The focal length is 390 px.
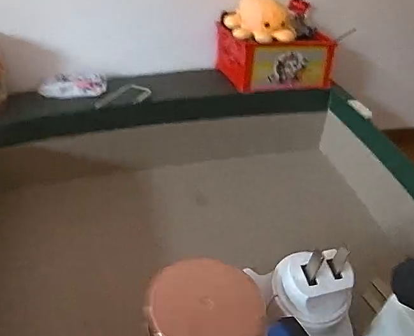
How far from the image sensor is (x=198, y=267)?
0.488 feet

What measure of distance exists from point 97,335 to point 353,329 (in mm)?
134

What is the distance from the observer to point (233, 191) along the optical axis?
0.883ft

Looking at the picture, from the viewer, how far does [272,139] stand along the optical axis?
30.1cm

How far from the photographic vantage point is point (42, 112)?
0.974 metres

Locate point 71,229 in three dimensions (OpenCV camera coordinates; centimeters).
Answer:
(-8.2, 3.7, 22.7)

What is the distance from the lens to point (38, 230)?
0.223m

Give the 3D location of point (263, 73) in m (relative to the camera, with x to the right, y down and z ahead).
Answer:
(0.168, -0.268, 1.096)

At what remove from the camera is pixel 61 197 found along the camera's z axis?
0.247m

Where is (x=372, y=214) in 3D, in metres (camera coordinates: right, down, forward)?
(0.119, 0.029, 0.261)

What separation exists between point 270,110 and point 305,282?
0.544ft

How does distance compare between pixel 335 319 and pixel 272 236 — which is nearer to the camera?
pixel 335 319

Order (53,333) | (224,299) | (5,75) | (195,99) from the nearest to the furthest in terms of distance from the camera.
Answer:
1. (224,299)
2. (53,333)
3. (195,99)
4. (5,75)

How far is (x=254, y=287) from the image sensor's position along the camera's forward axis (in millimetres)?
145

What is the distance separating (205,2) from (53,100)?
0.541m

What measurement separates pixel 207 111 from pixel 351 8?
1.289 m

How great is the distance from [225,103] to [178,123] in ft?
0.117

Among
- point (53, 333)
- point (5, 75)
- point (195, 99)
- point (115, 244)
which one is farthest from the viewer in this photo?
point (5, 75)

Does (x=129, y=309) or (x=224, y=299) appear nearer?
(x=224, y=299)

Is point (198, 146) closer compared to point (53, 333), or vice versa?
point (53, 333)

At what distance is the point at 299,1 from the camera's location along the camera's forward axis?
1.202 metres

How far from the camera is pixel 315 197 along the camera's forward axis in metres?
0.272

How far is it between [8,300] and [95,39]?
1029 millimetres
